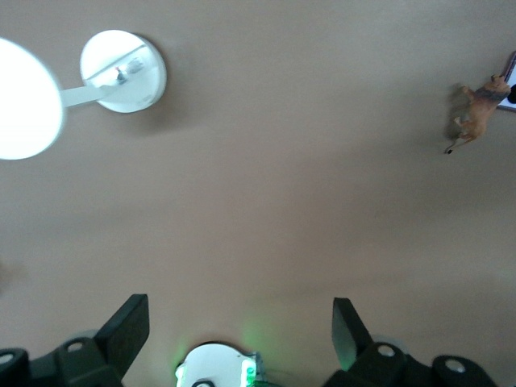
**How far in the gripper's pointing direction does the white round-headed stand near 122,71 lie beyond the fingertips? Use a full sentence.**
The forward distance from the fingertips along the approach axis to the white round-headed stand near 122,71 is 13.0 in.

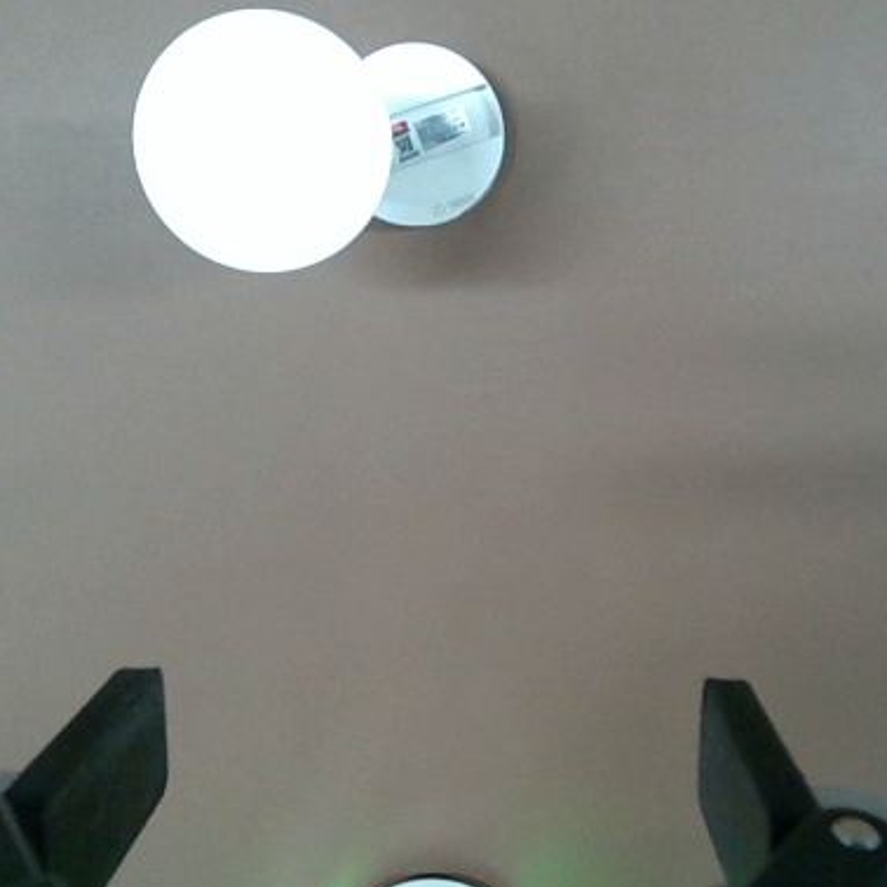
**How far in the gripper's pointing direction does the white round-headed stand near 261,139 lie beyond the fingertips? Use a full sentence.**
The forward distance from the fingertips along the approach axis to the white round-headed stand near 261,139 is 10.5 in.

